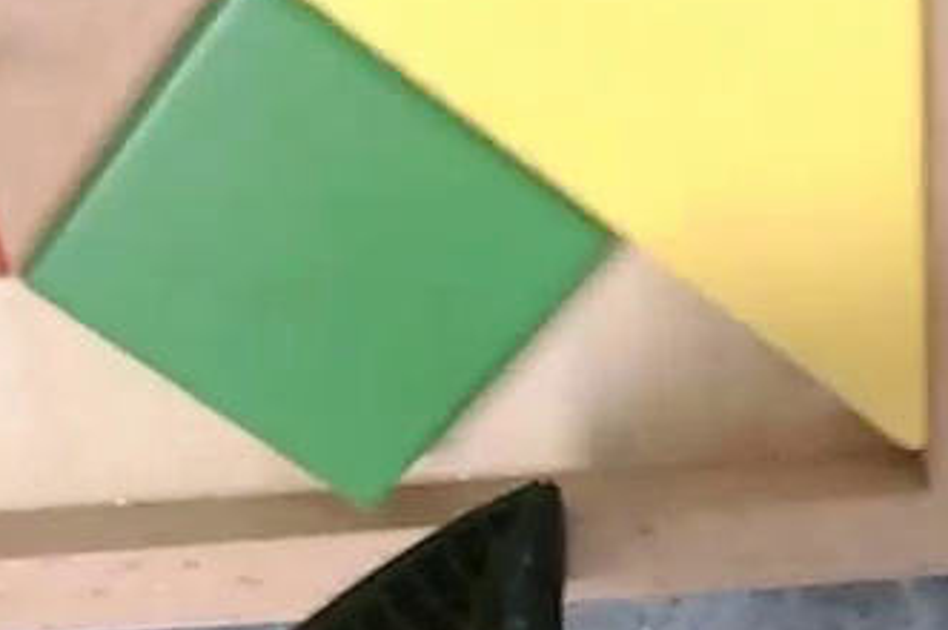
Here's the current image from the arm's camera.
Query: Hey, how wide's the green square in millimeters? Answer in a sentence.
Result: It's about 37 mm across.
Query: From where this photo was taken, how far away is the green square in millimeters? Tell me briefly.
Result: Somewhere near 111 mm.
